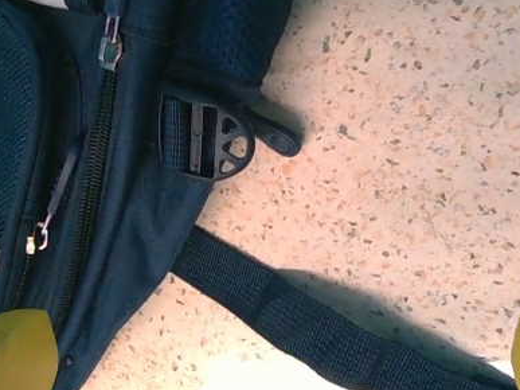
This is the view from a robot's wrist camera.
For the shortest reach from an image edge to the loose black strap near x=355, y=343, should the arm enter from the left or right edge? Right.
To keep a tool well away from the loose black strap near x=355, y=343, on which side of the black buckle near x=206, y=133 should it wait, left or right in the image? Left.
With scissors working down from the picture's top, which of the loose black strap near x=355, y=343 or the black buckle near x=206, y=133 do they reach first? The black buckle.
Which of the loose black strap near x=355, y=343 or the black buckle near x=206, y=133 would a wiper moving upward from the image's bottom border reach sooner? The loose black strap.
